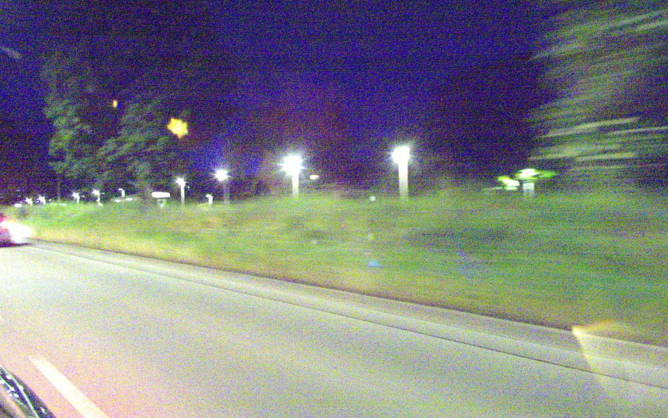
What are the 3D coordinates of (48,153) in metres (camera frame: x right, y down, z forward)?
(-14.49, -2.74, 18.99)

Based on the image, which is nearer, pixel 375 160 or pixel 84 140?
pixel 84 140

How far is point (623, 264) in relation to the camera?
14.0 ft

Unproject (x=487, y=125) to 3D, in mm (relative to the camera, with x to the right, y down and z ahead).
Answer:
(10372, -5496, 25920)

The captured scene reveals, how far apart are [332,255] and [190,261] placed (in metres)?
4.14

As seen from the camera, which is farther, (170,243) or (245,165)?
(245,165)

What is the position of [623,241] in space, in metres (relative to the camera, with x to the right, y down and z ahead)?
(4.04, 0.44, 5.42)

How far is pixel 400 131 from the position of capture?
33.9 meters

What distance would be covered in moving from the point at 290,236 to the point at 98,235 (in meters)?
9.06

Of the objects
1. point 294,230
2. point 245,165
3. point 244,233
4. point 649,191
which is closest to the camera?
point 649,191

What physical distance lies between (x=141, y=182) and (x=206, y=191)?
35.6 meters

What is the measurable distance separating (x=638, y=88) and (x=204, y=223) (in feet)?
39.5

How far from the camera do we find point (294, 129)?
34.1 metres

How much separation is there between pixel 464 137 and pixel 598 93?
19486 millimetres

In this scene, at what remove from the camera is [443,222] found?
746 cm

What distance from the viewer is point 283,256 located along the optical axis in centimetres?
752

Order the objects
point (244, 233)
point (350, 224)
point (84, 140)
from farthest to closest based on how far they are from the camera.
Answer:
point (84, 140) → point (244, 233) → point (350, 224)

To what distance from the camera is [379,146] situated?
33594mm

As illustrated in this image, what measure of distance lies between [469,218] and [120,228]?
477 inches

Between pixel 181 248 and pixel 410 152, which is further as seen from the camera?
pixel 410 152

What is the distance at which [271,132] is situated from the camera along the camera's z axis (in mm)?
33919

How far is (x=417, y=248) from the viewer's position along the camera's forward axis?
23.6 feet

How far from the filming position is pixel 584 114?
6027 mm
